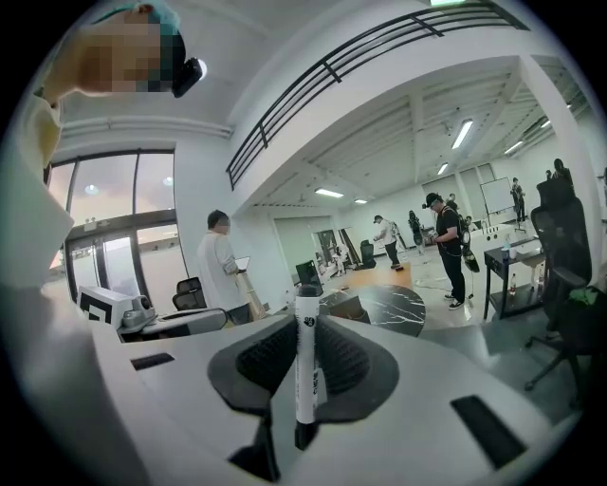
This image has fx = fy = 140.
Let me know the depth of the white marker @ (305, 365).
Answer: ~9.4 centimetres
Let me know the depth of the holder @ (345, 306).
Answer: ~61.1 centimetres
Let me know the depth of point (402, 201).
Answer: ~422.3 centimetres
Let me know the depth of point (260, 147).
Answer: ~236.0 centimetres
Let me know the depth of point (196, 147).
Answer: ~270.2 centimetres
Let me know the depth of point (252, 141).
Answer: ~244.1 centimetres
